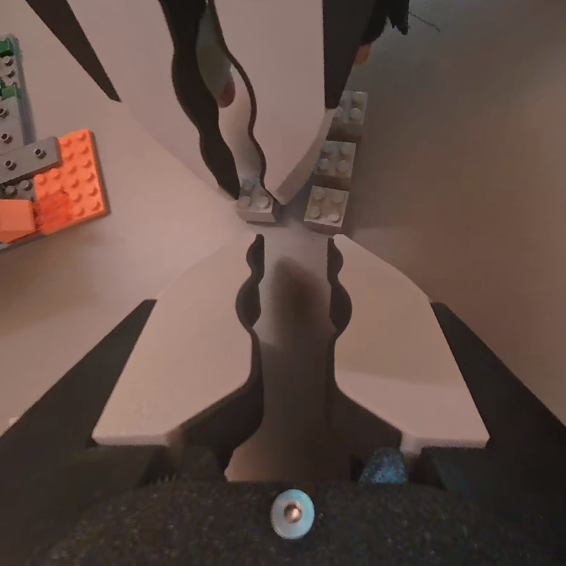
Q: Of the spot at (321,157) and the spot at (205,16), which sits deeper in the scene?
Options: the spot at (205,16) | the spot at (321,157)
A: the spot at (321,157)
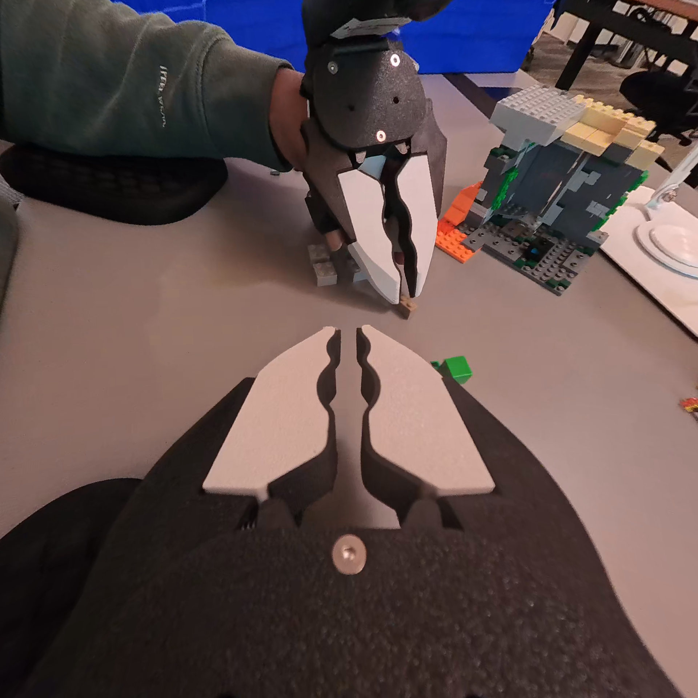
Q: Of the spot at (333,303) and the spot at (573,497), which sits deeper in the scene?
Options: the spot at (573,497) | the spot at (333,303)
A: the spot at (333,303)
